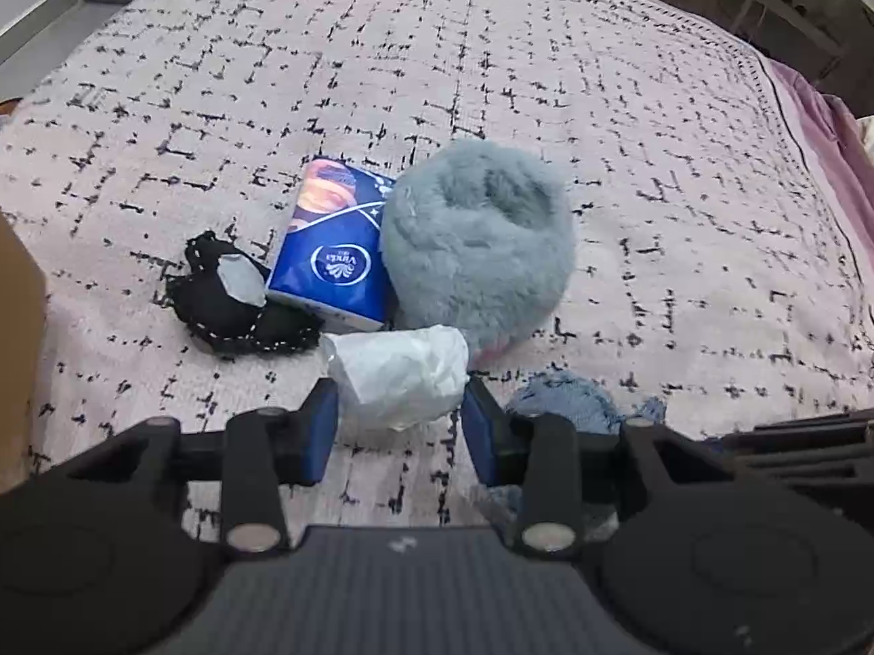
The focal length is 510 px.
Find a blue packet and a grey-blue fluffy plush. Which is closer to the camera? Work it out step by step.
Blue packet: at (327, 269), depth: about 21.1 cm
Grey-blue fluffy plush: at (477, 229), depth: about 18.6 cm
Depths: 18.6 < 21.1
Answer: grey-blue fluffy plush
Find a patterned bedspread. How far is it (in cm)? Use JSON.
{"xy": [719, 293], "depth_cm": 22.5}
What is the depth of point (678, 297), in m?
0.225
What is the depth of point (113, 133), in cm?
25.0
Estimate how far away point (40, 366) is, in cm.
17.8
